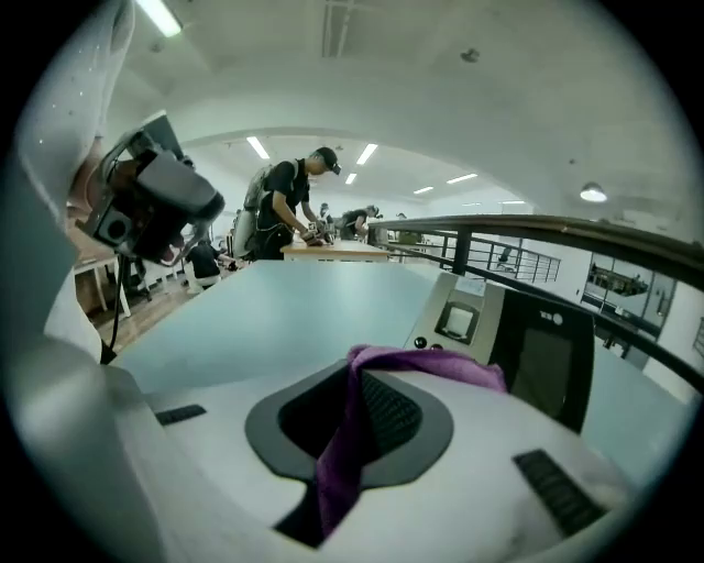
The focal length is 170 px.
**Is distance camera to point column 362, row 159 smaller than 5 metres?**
yes

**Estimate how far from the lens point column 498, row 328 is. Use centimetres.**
9.8 centimetres

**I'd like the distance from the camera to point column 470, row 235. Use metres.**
0.663 metres

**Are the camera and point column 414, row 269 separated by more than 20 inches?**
yes

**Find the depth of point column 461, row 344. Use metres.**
0.104 metres

